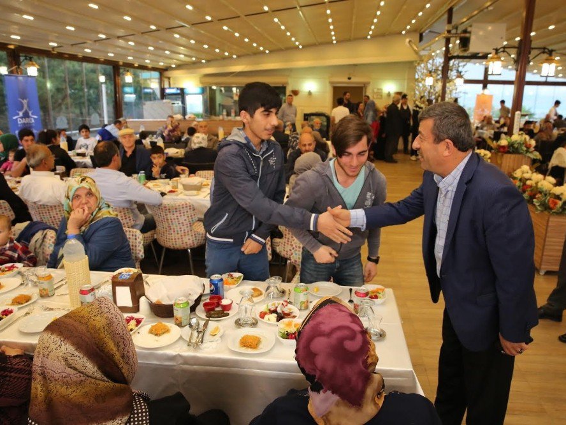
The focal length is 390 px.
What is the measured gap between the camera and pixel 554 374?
274cm

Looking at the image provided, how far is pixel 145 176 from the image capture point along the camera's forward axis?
5786mm

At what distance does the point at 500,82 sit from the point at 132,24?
64.3ft

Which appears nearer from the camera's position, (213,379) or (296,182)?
(213,379)

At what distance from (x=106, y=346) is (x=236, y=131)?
56.5 inches

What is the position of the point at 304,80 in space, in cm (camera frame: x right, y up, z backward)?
(99, 609, -1798)

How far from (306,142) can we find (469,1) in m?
8.58

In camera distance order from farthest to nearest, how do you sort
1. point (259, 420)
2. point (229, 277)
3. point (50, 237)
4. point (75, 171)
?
point (75, 171) → point (50, 237) → point (229, 277) → point (259, 420)

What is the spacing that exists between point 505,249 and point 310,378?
0.95 metres

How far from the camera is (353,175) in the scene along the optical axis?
2.27 m

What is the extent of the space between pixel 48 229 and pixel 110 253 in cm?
88

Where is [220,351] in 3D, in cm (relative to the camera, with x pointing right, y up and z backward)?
(-27, -60, -169)

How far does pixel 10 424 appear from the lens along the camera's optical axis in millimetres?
1312

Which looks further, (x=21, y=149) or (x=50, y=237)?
(x=21, y=149)

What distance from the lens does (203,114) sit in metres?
19.7

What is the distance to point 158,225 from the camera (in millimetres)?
4077

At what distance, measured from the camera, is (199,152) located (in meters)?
6.09

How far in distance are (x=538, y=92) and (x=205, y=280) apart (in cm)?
2698

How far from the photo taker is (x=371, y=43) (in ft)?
52.1

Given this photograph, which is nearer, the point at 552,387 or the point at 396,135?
the point at 552,387

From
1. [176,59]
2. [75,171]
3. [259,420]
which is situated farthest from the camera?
[176,59]

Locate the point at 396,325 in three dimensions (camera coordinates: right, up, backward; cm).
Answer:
(54, -54, -186)

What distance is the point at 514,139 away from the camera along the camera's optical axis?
624 cm
